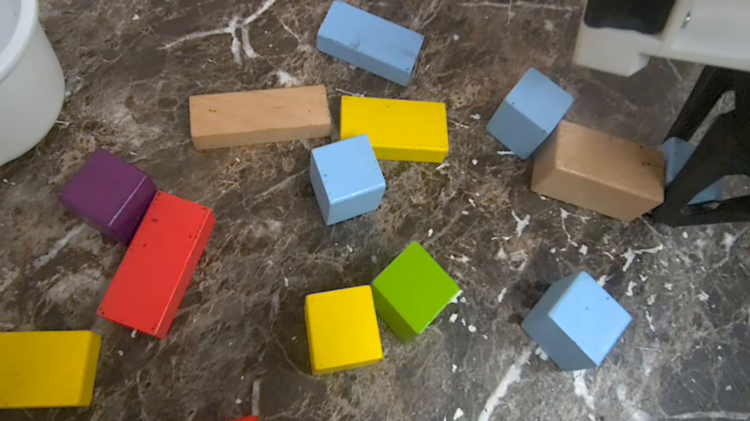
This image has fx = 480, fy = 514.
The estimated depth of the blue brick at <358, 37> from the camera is 11.2 inches.
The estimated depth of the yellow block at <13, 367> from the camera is 7.9 inches.
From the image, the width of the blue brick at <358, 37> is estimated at 1.2 inches.
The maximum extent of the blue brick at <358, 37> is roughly 2.4 inches.
